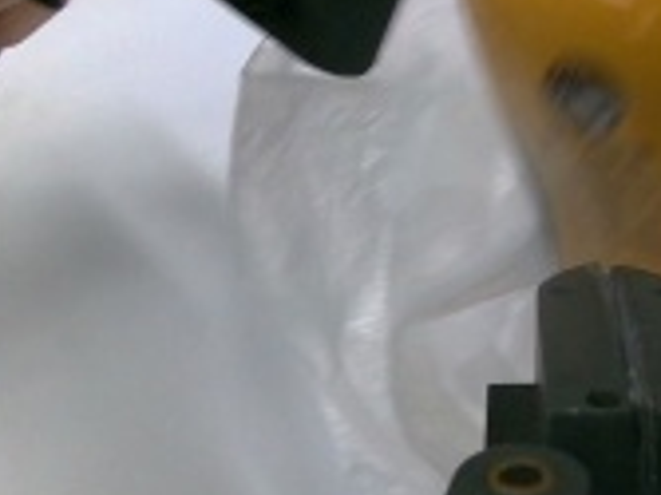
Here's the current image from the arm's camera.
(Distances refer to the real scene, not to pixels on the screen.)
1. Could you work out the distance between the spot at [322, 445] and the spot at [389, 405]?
About 19 millimetres.
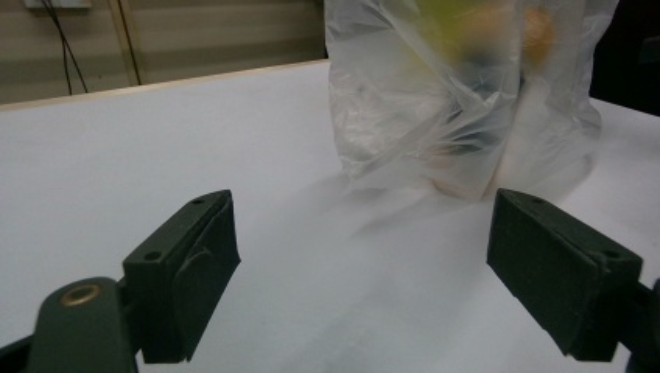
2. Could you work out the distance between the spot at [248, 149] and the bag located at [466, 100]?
About 190 millimetres.
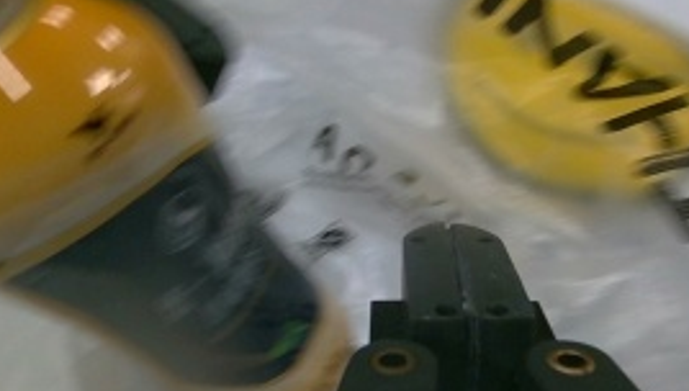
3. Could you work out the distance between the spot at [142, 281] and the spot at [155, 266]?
About 4 millimetres.
